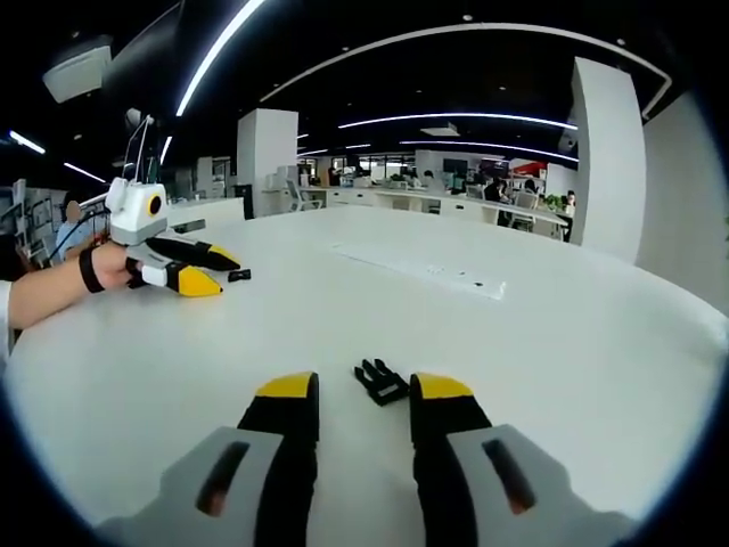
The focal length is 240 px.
Q1. Is point (309, 365) less than 10 inches from the camera?
A1. Yes.

Q2. In the actual world, point (492, 143) is how far from point (309, 365)? Tell me briefly.
A2. Around 236.5 inches.

Q3. Range to point (299, 278)? Tell me briefly.
A3. The depth is 10.7 inches.

Q4. Who's farther from the camera here, point (492, 143) or point (485, 312)? Tell me briefly.
A4. Point (492, 143) is farther.

Q5. Compute the depth of point (554, 285) in camera coordinates. Tell me briefly.
A5. Its depth is about 10.2 inches.

Q6. what is distance of point (481, 124) to the camera
Tell me briefly.
A6. 161.0 inches from the camera.

Q7. Based on this photo, what's the distance between point (481, 124) and point (299, 278)? Tell me briefly.
A7. Straight line: 224.0 inches.

